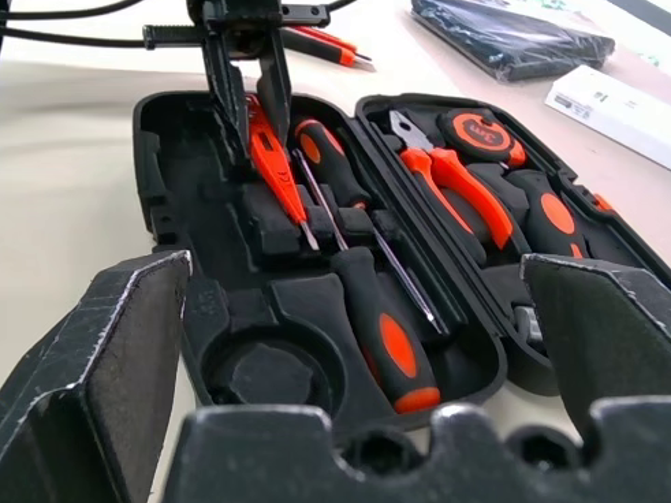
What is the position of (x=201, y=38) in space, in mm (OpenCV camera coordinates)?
(-75, -120, 301)

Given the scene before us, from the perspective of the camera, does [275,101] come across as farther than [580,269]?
Yes

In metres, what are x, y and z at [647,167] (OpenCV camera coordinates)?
(0.286, -0.077, 0.500)

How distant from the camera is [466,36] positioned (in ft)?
1.885

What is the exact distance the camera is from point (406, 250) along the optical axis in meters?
0.297

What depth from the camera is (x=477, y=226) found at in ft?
1.080

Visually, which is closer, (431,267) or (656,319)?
(656,319)

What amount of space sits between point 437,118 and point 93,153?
0.247 meters

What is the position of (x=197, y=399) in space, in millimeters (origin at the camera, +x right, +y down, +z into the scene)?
(-55, 59, 213)

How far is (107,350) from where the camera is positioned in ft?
0.204

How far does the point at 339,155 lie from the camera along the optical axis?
1.104ft

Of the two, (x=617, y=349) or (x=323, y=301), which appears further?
(x=323, y=301)

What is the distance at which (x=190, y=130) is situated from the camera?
0.339 metres

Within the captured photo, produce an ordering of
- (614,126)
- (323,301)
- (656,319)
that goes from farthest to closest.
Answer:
1. (614,126)
2. (323,301)
3. (656,319)

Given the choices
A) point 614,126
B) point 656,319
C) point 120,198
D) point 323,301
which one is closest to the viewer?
point 656,319

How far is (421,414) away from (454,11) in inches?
20.74

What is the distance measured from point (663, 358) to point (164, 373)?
0.068 metres

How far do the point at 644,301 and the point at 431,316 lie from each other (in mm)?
198

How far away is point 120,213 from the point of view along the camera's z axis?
0.938 feet

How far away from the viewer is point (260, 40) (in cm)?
30.9

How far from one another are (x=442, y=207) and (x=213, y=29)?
0.528 feet

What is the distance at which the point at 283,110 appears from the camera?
316mm

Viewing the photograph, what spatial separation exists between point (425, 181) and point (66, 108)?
0.233 m
